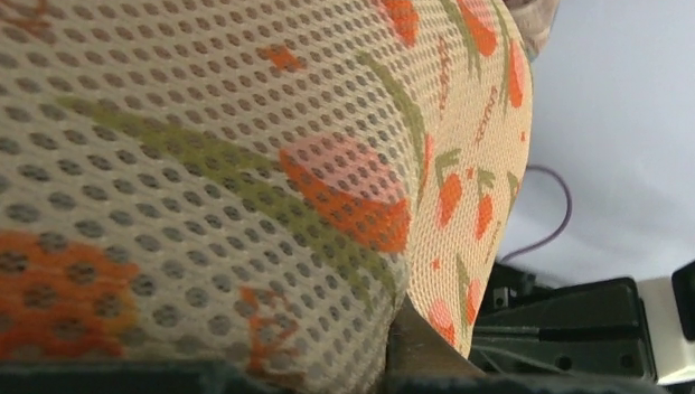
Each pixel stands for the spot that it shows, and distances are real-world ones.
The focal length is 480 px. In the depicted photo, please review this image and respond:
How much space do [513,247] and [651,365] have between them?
60.1cm

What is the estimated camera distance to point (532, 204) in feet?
2.484

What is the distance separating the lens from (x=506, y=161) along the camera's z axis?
0.638 ft

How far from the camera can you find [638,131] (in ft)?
1.946

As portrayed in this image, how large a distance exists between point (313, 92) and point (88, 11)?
32 mm

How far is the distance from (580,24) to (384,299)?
0.602 metres

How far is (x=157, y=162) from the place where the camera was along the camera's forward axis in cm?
6.3

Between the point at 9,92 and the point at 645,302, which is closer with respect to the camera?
the point at 9,92

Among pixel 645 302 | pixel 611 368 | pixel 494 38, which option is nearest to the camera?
pixel 494 38

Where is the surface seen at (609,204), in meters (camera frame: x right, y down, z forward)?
(0.384, 0.010, 0.675)

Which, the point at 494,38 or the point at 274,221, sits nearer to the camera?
the point at 274,221

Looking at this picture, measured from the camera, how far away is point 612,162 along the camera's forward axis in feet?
2.094

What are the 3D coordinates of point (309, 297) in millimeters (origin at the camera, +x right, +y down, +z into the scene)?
(-5, 14, 66)

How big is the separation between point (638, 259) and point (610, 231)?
0.205ft

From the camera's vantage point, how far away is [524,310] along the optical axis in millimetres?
264

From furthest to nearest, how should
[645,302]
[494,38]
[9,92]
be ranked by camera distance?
[645,302]
[494,38]
[9,92]

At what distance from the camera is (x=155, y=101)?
2.62 inches

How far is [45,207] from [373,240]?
4.4 cm

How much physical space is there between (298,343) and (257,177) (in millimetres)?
24

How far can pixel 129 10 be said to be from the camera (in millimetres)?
68

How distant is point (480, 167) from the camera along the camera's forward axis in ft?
0.577

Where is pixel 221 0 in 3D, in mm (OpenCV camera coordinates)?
(-19, -30, 76)

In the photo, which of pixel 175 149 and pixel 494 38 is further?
pixel 494 38
